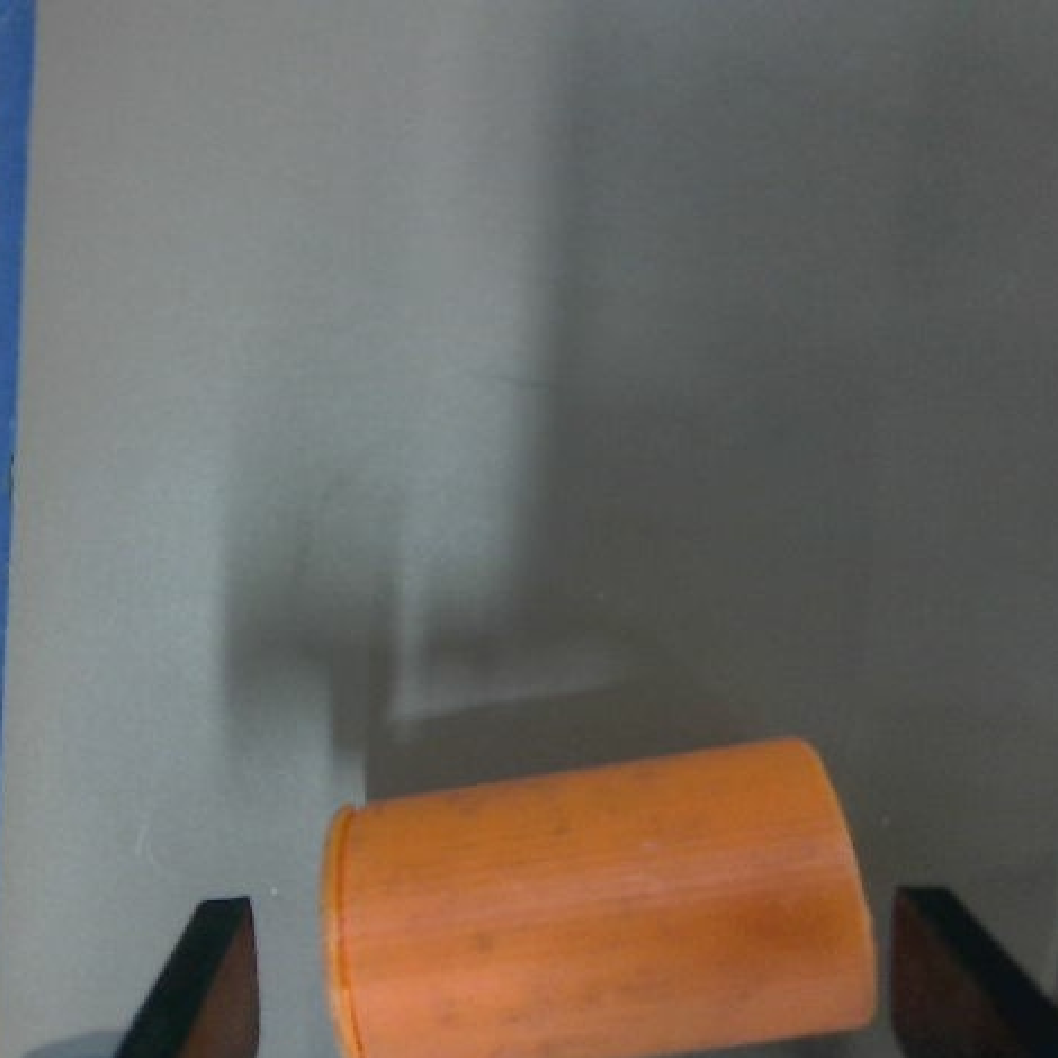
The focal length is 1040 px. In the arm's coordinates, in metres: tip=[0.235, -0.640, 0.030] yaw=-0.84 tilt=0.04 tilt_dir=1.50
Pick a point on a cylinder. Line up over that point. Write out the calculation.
Cylinder: pixel (597, 903)
Spot straight below the gripper: (564, 918)
Error right in the picture: about 0.005 m
Error up in the picture: about 0.004 m
Picture right, in the arm's axes = (cos(yaw), sin(yaw)) = (cos(-0.84), sin(-0.84)) = (0.667, -0.745)
Picture up, in the arm's axes = (-sin(yaw), cos(yaw)) = (0.745, 0.667)
Move = error right * picture right + error up * picture up = 0.005 * (0.667, -0.745) + 0.004 * (0.745, 0.667) = (0.006, -0.001) m
Goal = tip + move = (0.235, -0.640) + (0.006, -0.001) = (0.241, -0.641) m
Length of the move = sqrt(0.006^2 + (-0.001)^2) = 0.006 m
Lined up before moving (within 0.02 m)? 0.006 < 0.02, so yes
